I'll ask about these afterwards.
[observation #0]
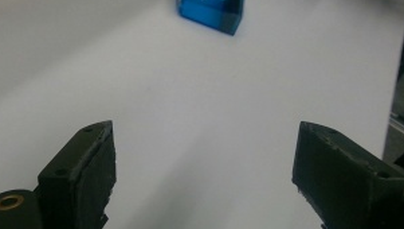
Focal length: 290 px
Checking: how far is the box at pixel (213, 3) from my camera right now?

Approx. 26.3 cm.

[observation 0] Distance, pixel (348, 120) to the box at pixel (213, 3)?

Approx. 15.5 cm.

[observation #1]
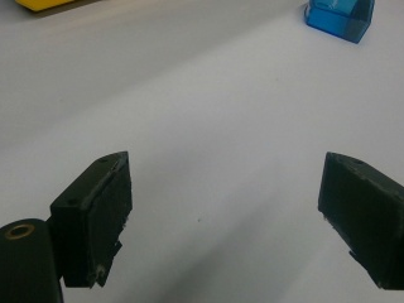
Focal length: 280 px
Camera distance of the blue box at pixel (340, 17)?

Approx. 25.4 cm.

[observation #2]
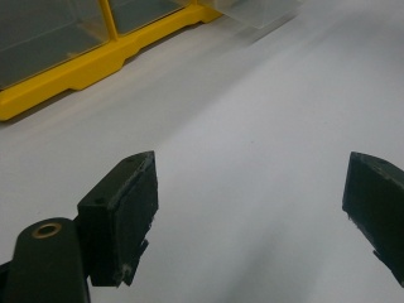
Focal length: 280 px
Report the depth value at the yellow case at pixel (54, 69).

Approx. 26.7 cm.

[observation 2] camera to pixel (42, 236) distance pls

Approx. 6.6 cm.

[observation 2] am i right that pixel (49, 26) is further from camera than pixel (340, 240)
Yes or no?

Yes.

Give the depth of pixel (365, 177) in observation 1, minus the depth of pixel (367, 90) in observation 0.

-21.4 cm.

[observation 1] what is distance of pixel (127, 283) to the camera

Approx. 13.5 cm.

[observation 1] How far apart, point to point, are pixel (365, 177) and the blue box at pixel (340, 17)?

Approx. 23.6 cm.

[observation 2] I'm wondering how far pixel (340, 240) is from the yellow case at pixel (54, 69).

Approx. 28.1 cm.

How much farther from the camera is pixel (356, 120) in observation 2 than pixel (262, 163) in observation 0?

4.1 cm.

